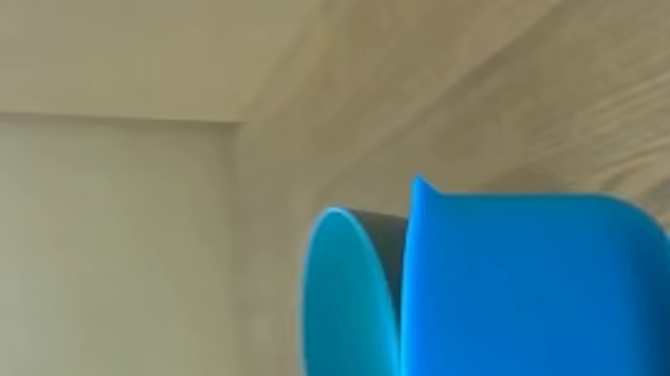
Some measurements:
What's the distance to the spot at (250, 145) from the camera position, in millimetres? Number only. 1114
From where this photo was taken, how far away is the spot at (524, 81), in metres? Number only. 0.430
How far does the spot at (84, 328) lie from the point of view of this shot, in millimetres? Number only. 1127
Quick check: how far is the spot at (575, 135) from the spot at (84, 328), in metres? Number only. 0.903
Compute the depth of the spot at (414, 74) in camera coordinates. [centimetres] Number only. 57.5
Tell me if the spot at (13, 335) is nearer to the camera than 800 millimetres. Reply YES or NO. NO.
